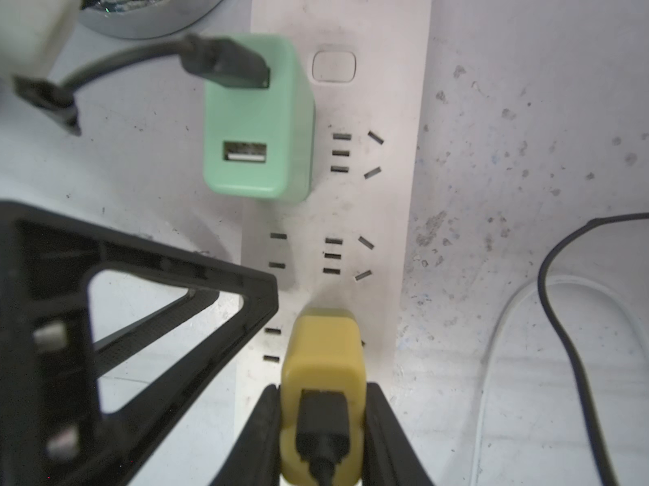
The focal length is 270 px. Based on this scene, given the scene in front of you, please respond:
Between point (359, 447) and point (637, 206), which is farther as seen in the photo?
point (637, 206)

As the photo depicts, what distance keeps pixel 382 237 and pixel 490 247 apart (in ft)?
0.213

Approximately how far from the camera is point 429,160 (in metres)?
0.142

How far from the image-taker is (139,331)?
0.111 m

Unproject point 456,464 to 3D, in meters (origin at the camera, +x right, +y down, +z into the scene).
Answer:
(0.076, 0.118, 0.155)

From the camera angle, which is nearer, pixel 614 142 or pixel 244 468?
pixel 244 468

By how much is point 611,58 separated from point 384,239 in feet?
0.446

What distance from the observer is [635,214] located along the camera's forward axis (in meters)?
0.133

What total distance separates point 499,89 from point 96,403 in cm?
18.9

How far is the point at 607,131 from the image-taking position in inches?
5.19

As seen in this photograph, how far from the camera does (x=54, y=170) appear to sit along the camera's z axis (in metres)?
0.166

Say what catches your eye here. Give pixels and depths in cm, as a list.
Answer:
- yellow adapter (322,352): 7.8 cm
- power strip (322,214): 12.3 cm
- green adapter (255,126): 8.5 cm

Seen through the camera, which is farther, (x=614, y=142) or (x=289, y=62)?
(x=614, y=142)

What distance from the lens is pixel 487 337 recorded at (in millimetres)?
147

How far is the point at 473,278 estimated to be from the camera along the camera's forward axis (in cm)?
14.5

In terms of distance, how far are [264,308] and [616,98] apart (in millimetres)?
188

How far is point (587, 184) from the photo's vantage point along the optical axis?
0.442 feet

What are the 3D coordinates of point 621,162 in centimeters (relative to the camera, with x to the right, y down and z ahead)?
(14.5, -3.7, 13.2)
